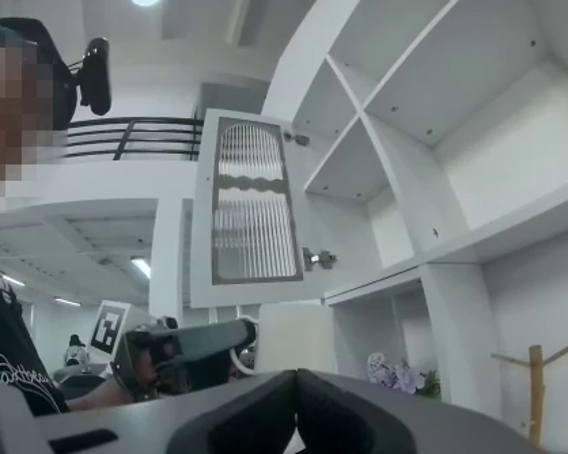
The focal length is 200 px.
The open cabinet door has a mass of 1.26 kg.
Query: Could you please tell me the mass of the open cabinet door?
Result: The open cabinet door has a mass of 1.26 kg.
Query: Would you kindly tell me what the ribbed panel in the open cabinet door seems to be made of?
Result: It seems to be made of ribbed glass or clear plastic.
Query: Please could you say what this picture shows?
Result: It shows a low, wide-angle view of a white cabinet with an open door, with a person and a dark gripper-like device on the left.
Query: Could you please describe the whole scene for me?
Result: The camera looks up at a white shelving unit with mostly empty compartments and an open door fitted with a ribbed, see-through panel. A person, whose face is pixelated, is at the left edge beside a dark gripper-like device carrying a black-and-white marker, and purple flowers are visible at the lower right. Behind them are a black railing on an upper level and a room with ceiling lights.
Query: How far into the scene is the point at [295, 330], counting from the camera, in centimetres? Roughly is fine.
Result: around 18 cm
